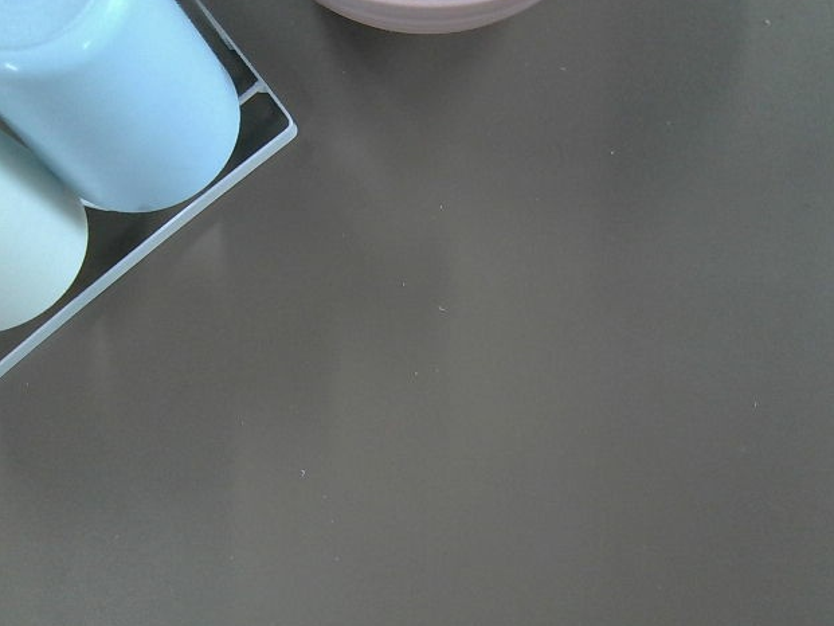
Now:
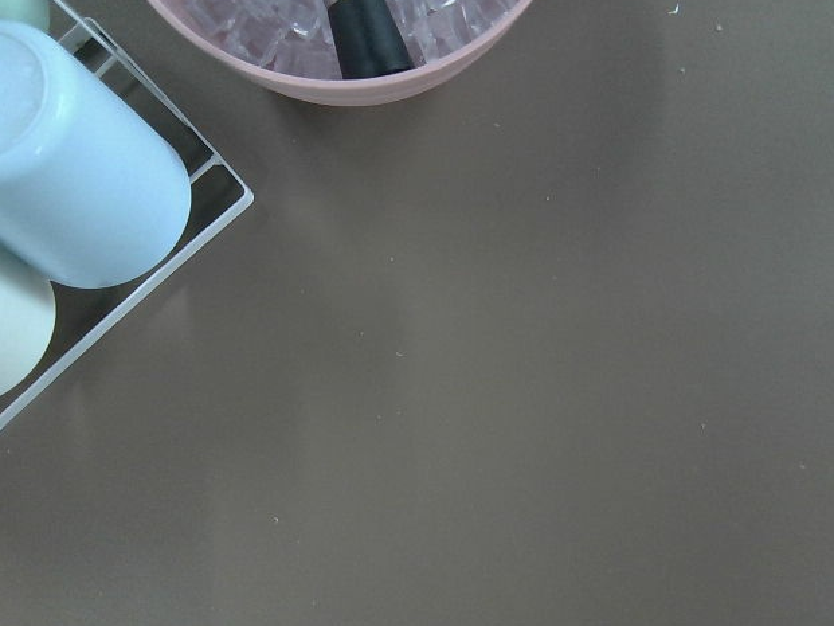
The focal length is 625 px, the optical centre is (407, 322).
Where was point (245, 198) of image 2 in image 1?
[288, 131]
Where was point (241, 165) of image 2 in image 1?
[285, 96]
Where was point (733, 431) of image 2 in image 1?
[787, 412]
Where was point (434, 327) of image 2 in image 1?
[481, 282]
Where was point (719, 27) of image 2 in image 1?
out of view
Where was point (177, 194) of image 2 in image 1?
[228, 114]
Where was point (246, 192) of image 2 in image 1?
[290, 125]
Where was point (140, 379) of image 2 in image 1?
[168, 317]
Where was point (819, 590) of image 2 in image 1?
out of view
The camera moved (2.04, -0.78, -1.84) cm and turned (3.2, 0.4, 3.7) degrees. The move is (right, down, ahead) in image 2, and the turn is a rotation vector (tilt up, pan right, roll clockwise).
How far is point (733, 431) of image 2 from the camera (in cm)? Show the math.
In image 1: (787, 412)
Lens distortion: small
With the camera's turn undone = (787, 412) rotated by (-3.2, -0.4, -3.7) degrees = (790, 423)
Disparity in x = 790 − 733 = 57 px
Pixels from centre = 790 − 407 = 383 px
Depth = (focal length × move right − pixels from centre × move ahead) ÷ disparity = (625 × 2.04 − 383 × (-1.84)) ÷ 57 = (1275 − (-704.72)) ÷ 57 = 1979.72 ÷ 57 = 34.7 cm
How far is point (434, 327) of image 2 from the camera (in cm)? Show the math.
In image 1: (481, 282)
Lens distortion: small
With the camera's turn undone = (481, 282) rotated by (-3.2, -0.4, -3.7) degrees = (475, 312)
Disparity in x = 475 − 434 = 41 px
Pixels from centre = 475 − 407 = 68 px
Depth = (focal length × move right − pixels from centre × move ahead) ÷ disparity = (625 × 2.04 − 68 × (-1.84)) ÷ 41 = (1275 − (-125.12)) ÷ 41 = 1400.12 ÷ 41 = 34.1 cm
